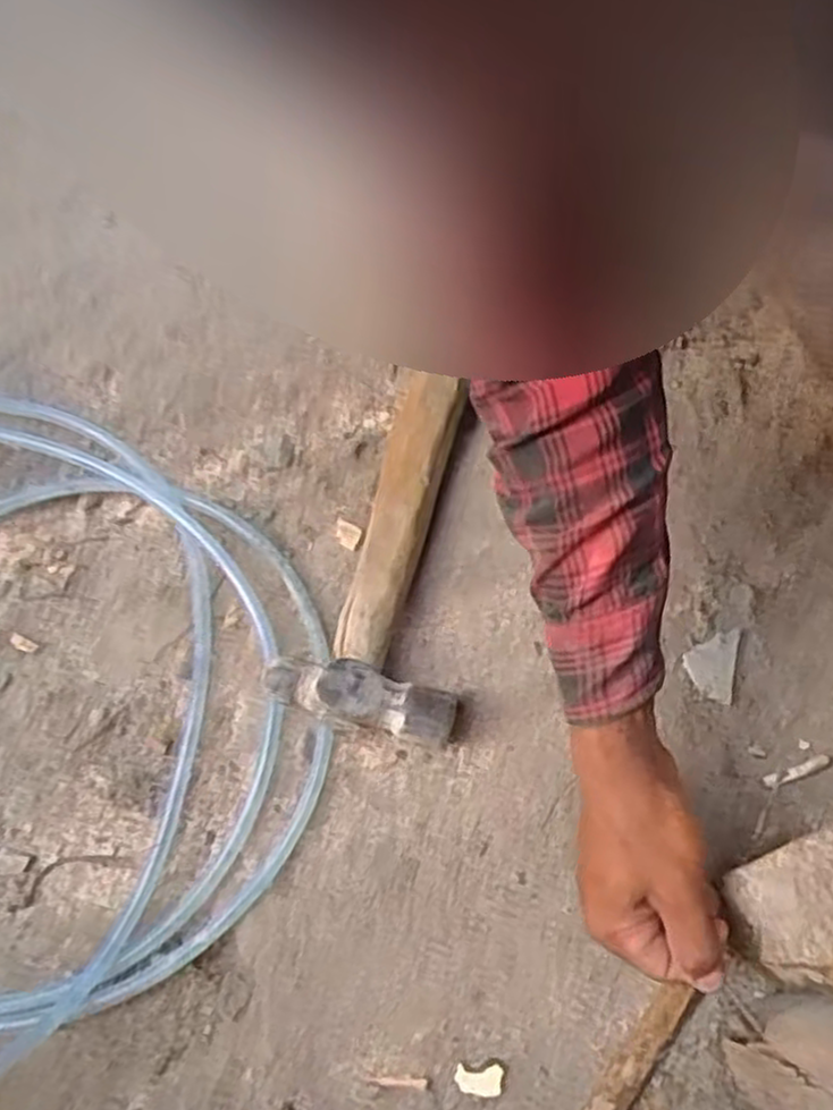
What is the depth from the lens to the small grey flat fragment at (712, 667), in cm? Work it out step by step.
Opposite edges: (724, 631), (724, 707)
True size across the view ≈ 4.9 cm
Size in the image = 707 − 631 = 76 px
Focal length ≈ 870 px
Depth = focal length × true size / size in the image = 870 × 4.9 / 76 = 56.1 cm
